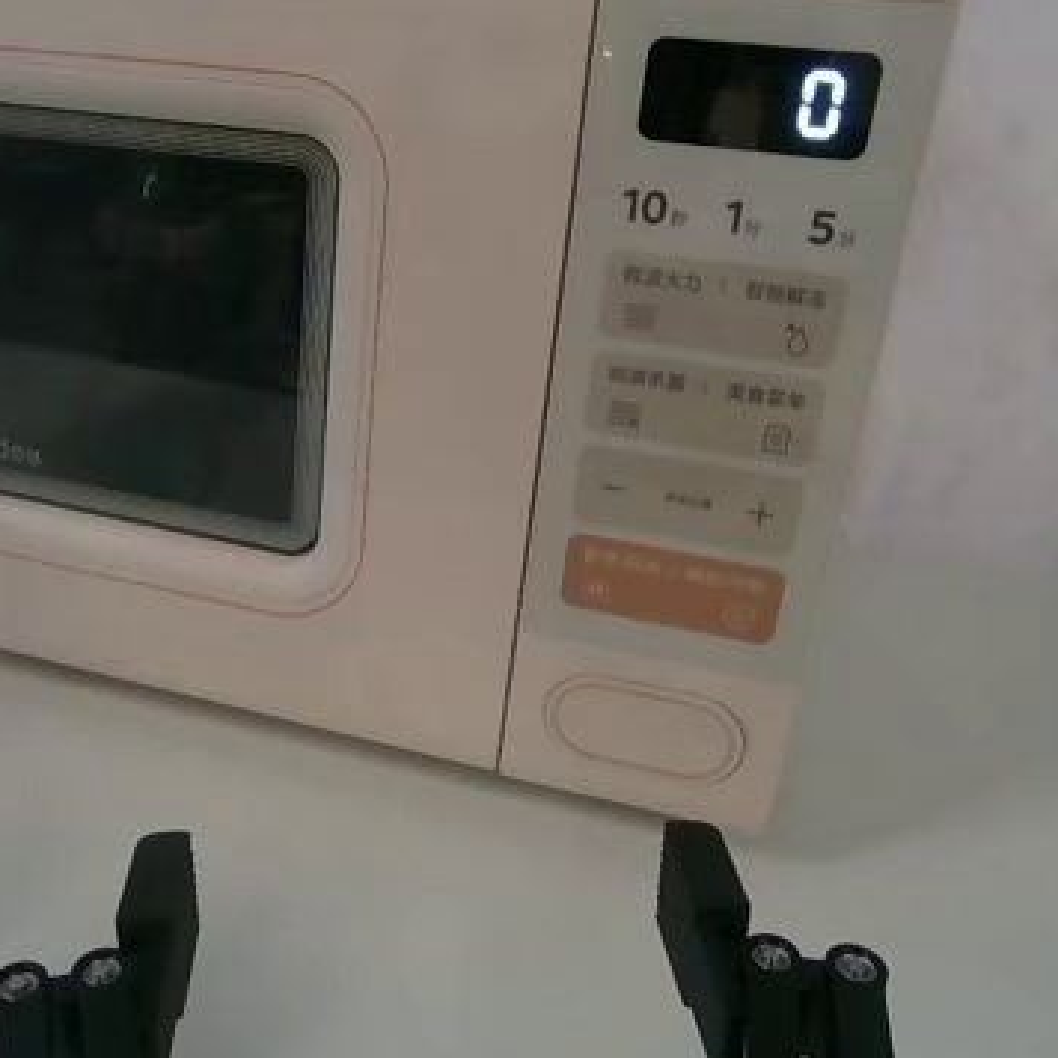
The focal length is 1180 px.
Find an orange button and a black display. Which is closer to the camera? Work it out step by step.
Orange button: pixel (616, 578), depth: about 32.6 cm
Black display: pixel (714, 93), depth: about 27.6 cm
Comparison: 27.6 < 32.6
Closer: black display
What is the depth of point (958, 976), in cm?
31.5
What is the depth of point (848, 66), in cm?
26.6
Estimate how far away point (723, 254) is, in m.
0.288
